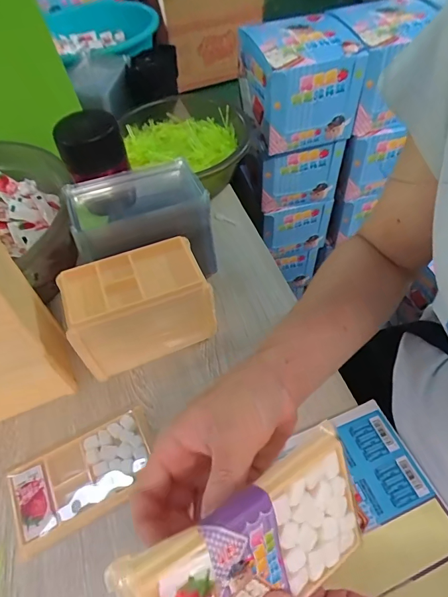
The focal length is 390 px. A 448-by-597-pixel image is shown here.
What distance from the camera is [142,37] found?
2.574 ft

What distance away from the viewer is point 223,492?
0.658 feet

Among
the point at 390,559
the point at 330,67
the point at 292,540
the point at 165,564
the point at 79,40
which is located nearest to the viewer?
the point at 165,564

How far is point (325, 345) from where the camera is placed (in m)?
0.309

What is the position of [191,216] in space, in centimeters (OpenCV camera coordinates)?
(-3.5, -8.8, 41.6)

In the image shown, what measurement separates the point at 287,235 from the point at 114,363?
508 millimetres

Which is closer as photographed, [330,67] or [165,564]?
[165,564]

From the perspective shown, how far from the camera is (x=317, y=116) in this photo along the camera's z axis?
24.15 inches

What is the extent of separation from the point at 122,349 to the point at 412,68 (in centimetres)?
33.3

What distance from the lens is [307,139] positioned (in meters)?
0.638

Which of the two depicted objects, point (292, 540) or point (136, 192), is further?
point (136, 192)

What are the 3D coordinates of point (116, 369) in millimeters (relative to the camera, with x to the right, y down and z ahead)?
(-116, 77, 417)

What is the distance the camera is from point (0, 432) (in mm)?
403

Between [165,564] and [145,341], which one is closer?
[165,564]

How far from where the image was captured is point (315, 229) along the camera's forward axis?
2.681 ft

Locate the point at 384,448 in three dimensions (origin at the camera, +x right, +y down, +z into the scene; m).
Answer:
(0.147, 0.137, 0.355)

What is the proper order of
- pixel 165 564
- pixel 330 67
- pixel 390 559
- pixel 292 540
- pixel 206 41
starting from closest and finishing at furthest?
pixel 165 564, pixel 292 540, pixel 390 559, pixel 330 67, pixel 206 41

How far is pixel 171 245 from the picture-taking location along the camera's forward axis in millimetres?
412

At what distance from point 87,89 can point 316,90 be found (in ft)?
1.157

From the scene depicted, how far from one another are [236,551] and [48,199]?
499mm

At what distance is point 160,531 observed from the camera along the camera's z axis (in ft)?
0.726

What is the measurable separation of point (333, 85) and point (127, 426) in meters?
0.554

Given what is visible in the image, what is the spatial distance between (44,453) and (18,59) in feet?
1.407
